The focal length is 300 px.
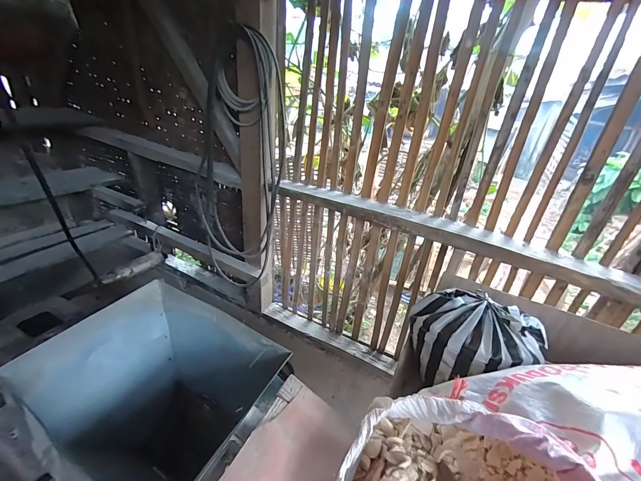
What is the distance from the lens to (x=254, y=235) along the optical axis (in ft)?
3.847

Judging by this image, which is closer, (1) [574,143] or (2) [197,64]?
(1) [574,143]

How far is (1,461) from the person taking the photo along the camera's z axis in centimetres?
111.8

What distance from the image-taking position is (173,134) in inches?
50.82

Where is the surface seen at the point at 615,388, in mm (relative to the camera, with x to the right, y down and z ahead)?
(457, 230, 470)

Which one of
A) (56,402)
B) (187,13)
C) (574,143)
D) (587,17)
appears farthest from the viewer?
(187,13)

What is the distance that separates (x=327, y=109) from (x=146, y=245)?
1394mm

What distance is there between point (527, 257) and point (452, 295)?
253mm

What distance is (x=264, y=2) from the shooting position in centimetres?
79.8

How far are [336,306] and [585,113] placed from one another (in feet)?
3.186

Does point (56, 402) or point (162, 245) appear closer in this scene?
point (56, 402)

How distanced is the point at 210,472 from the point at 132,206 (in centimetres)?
129.1

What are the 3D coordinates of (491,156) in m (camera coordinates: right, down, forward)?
(0.446, -0.217, 0.790)

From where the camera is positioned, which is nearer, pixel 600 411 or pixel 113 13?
pixel 600 411

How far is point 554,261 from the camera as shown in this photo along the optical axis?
76.4cm

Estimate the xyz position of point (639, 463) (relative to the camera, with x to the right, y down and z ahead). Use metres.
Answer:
(0.413, 0.288, 0.392)

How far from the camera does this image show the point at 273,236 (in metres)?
1.267

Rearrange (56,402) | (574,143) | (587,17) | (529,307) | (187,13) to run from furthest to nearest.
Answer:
1. (187,13)
2. (529,307)
3. (574,143)
4. (587,17)
5. (56,402)

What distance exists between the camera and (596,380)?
0.497 meters

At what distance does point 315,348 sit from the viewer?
4.390 ft

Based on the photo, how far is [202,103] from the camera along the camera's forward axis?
1036 mm

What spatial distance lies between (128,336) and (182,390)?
14.0cm

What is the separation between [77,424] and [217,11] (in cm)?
105.8
